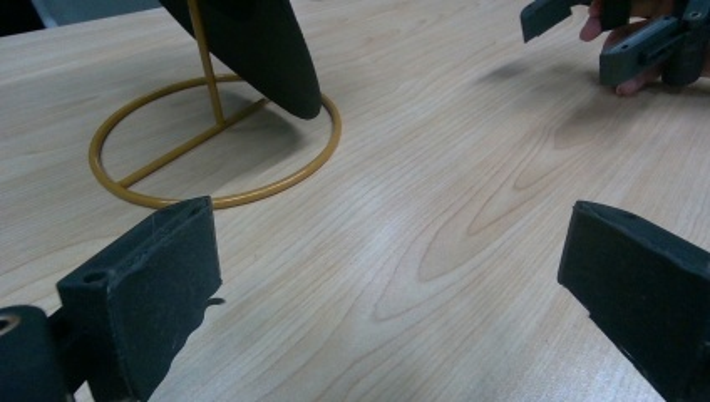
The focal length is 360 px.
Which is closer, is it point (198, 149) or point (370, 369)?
point (370, 369)

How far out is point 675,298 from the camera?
0.063 metres

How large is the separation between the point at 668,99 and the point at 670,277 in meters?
0.325

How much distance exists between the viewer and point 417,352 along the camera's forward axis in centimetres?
13.6

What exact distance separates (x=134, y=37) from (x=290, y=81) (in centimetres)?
28.1

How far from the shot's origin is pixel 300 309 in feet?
0.490

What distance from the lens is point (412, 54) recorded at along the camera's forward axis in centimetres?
35.3

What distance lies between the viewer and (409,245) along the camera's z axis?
176 millimetres

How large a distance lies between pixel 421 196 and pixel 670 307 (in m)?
0.140

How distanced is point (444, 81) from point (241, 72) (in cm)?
17.3

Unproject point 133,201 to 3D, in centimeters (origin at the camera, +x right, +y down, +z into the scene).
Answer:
(-11.7, 0.1, 19.2)

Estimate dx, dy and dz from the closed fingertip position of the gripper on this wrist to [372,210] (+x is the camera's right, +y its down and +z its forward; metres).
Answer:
(-0.001, -0.002, 0.080)

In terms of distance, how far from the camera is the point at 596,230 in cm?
7.9

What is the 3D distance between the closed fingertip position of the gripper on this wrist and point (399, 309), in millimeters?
54

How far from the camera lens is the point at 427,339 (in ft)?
0.461

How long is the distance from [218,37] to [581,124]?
0.254 m

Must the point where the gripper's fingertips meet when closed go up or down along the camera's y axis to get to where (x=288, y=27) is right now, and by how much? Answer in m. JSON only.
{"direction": "up", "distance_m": 0.091}

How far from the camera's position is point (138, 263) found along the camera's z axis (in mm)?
63

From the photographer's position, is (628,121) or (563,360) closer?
(563,360)

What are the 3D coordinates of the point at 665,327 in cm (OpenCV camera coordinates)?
(5.6, 2.3, 6.5)

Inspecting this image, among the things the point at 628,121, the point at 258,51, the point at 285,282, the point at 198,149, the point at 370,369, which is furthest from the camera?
the point at 628,121

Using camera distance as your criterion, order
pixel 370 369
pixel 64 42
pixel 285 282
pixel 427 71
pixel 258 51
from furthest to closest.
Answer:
pixel 64 42, pixel 427 71, pixel 258 51, pixel 285 282, pixel 370 369

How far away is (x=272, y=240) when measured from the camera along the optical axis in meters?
0.176

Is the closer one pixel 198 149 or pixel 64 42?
pixel 198 149

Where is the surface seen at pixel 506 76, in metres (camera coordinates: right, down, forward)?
(0.136, -0.111, 0.321)

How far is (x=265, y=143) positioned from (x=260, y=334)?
13.2 cm

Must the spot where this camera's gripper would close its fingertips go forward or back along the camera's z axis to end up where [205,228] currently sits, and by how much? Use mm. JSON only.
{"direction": "back", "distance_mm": 28}
